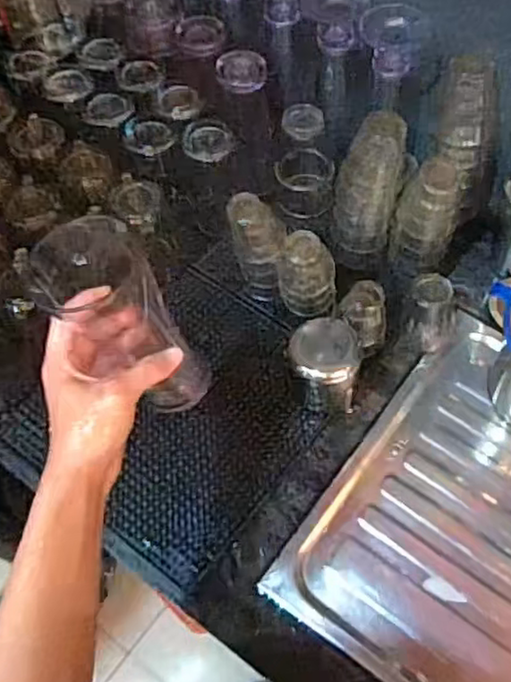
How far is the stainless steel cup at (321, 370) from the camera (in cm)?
69.3
